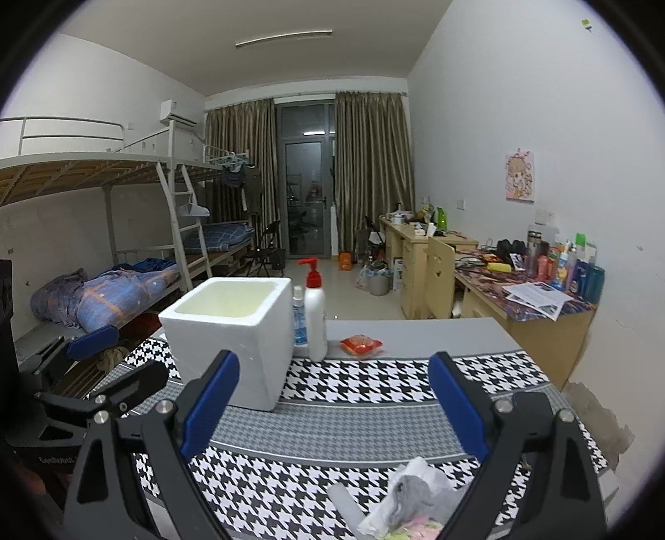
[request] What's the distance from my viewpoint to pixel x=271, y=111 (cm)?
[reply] Around 327.2 cm
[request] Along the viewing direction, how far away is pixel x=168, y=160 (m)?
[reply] Around 1.579 m
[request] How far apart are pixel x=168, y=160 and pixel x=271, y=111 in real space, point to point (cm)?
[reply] Around 242.1 cm
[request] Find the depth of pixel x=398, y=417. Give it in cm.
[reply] Around 33.8 cm
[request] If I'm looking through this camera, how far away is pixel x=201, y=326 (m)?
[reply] Around 0.307 m
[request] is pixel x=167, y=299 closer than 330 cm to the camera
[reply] Yes
